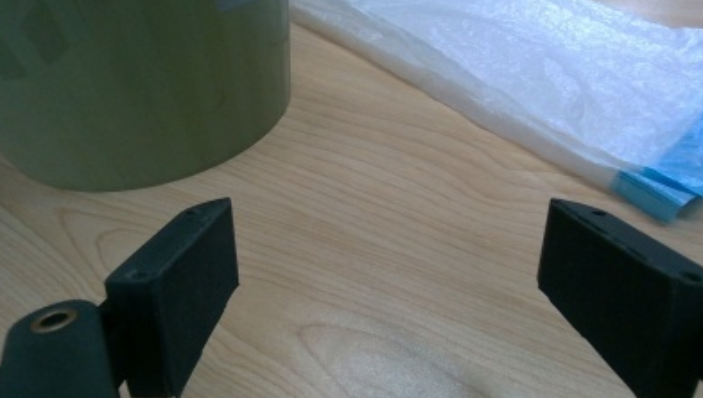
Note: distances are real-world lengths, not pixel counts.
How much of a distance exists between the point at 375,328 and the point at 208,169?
0.12 m

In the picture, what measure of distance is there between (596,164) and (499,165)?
1.78 inches

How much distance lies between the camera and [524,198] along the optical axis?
0.595 ft

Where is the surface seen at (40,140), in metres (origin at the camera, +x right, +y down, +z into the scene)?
(-0.131, -0.025, 0.163)

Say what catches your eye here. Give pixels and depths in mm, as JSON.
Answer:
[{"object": "bucket", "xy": [126, 74], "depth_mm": 148}, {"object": "bag", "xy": [531, 81], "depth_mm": 249}]

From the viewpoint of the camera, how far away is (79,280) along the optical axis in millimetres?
150

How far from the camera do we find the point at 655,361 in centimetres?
6.7

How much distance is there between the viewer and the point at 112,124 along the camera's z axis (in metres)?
0.16

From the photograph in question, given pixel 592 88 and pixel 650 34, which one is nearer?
pixel 592 88

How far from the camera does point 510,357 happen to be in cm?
13.1

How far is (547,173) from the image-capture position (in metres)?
0.19

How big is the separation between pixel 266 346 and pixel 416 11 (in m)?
0.31

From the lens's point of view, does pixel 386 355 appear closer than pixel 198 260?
No

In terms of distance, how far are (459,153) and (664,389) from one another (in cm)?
14.8

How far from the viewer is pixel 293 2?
1.163 feet

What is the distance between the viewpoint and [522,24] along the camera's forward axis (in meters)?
0.32

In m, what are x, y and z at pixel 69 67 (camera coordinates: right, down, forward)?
(-0.102, -0.048, 0.140)

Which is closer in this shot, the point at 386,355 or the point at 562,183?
the point at 386,355
